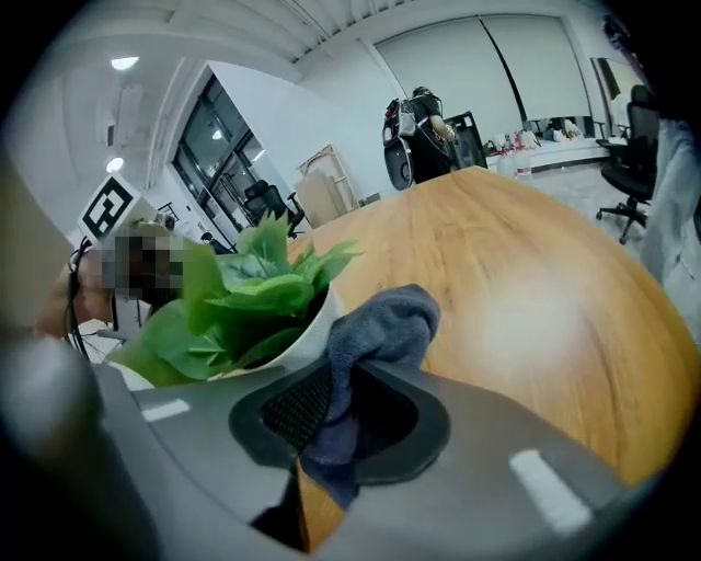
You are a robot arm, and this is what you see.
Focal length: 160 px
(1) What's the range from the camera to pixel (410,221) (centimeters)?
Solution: ~38.2 centimeters
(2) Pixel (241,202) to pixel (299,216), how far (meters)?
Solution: ~3.266 meters
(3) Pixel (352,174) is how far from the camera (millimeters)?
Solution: ~2555 millimeters
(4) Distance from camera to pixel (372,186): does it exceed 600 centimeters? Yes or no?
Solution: no
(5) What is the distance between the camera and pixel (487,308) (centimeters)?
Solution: ~13.9 centimeters
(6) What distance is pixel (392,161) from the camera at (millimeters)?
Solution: ~1330 millimeters
